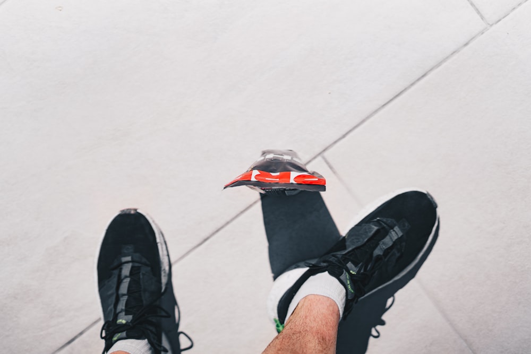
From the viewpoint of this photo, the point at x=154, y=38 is 59.4 cm away.
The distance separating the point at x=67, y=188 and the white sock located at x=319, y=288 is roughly 42.6 cm.
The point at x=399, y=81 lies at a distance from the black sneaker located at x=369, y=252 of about 27.8 cm.
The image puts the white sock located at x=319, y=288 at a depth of 50.2 cm.
